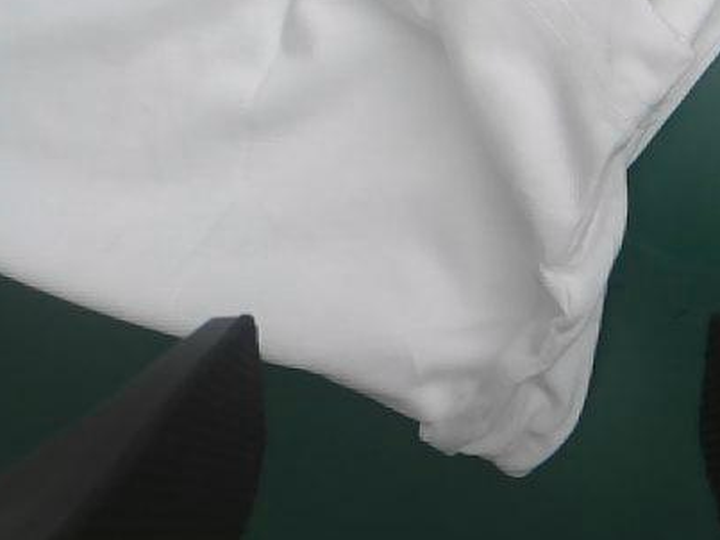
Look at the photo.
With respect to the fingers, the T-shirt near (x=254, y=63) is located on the left.
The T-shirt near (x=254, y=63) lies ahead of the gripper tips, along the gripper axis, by 17 centimetres.
